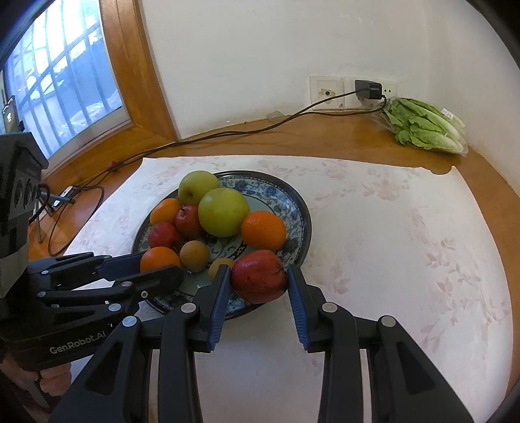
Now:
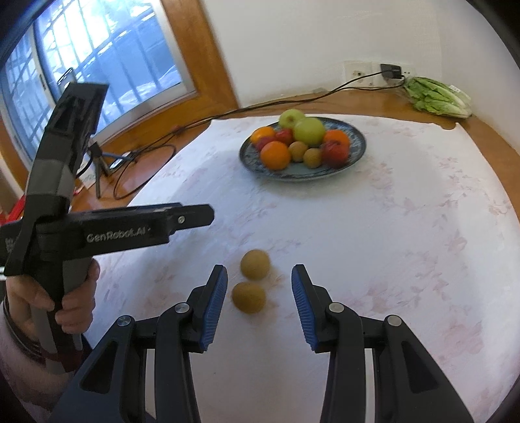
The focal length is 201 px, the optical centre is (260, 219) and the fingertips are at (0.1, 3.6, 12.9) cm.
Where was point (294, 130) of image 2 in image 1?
[200, 210]
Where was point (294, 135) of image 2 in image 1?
[199, 218]
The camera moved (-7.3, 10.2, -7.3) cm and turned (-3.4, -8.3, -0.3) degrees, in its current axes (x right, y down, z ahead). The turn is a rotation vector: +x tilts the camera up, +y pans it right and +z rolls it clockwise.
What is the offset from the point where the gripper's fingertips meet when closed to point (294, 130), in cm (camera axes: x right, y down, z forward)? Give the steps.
In image 1: (200, 210)
Lens distortion: too large to triangulate
Depth ~ 24.4 cm
Right of the camera ~ 4.4 cm
Down from the camera ~ -11.7 cm
From the fingertips = (right, down, depth) - fingertips = (4.4, -11.7, 24.4) - (0.1, 3.6, 12.9) = (4.3, -15.3, 11.5) cm
Between the fingers? no
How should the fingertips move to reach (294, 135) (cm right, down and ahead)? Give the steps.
In image 1: (199, 218)
Lens distortion: too large to triangulate
Depth ~ 24.6 cm
Right of the camera ~ 4.4 cm
Down from the camera ~ -11.0 cm
From the fingertips = (right, down, depth) - fingertips = (4.4, -11.0, 24.6) - (0.1, 3.6, 12.9) = (4.3, -14.6, 11.7) cm
Between the fingers? no
